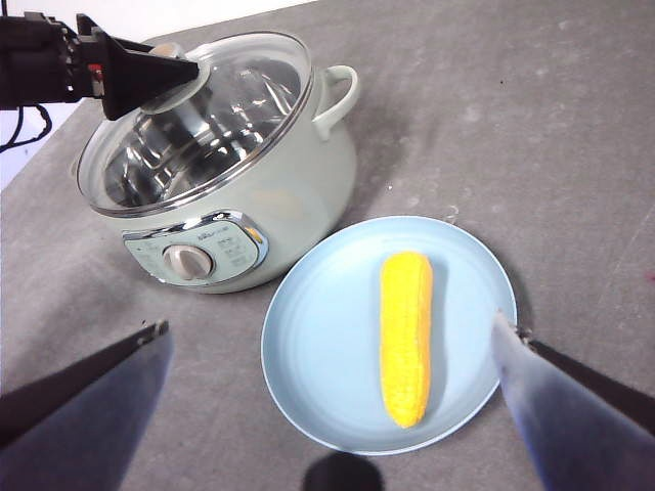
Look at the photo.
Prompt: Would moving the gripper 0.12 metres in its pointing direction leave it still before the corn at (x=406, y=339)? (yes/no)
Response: yes

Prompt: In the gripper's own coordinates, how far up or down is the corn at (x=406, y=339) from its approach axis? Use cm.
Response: Move the gripper 10.6 centimetres down.

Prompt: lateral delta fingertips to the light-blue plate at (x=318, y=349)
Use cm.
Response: It's 1.3 centimetres to the left.

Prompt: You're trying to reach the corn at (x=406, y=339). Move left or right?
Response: Right, that's it.

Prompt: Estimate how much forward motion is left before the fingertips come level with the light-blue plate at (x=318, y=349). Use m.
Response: Around 0.209 metres forward.

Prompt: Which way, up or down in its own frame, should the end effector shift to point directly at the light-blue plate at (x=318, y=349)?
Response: Shift down.

